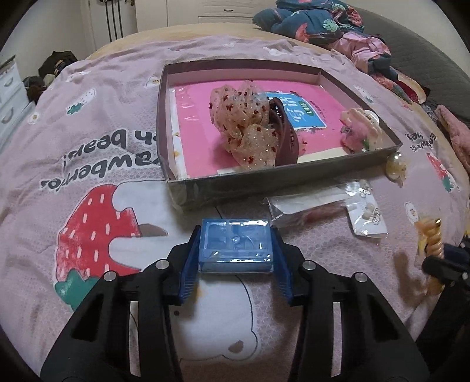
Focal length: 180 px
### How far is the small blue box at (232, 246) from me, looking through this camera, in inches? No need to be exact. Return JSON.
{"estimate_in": 4}

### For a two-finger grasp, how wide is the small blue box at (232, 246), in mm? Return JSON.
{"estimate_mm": 41}

